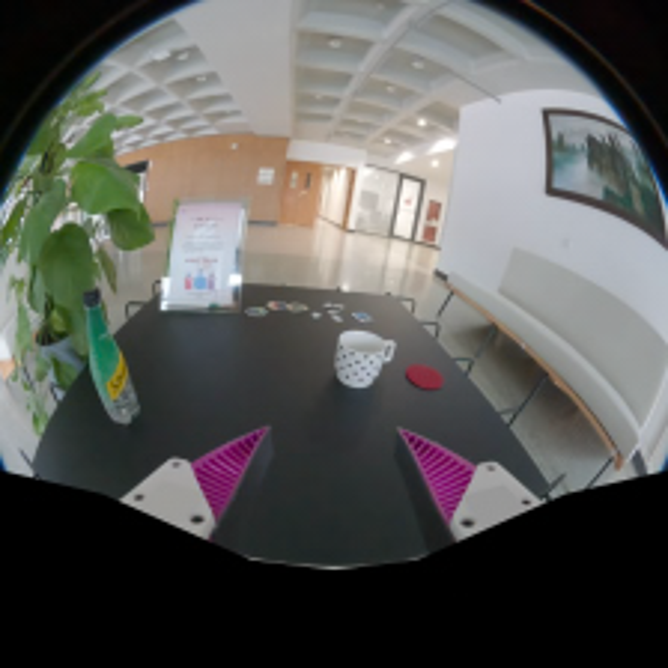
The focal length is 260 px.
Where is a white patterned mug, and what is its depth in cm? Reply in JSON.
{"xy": [362, 359], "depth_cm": 44.8}
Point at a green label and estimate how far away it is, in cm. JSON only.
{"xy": [114, 374], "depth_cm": 25.2}
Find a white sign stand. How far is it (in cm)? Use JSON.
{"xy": [204, 254], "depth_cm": 64.0}
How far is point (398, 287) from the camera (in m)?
2.79
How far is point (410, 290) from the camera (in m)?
2.74
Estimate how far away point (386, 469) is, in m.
0.33
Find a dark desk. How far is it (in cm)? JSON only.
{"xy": [284, 433], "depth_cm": 35.9}
